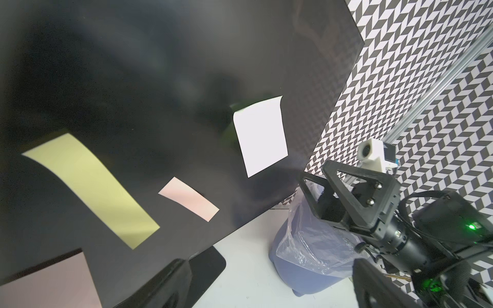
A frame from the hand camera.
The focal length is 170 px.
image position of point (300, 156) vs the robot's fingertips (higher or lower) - higher
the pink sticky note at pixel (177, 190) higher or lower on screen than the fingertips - higher
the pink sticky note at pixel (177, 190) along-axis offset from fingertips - 8 cm
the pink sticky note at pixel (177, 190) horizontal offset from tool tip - 8 cm to the left
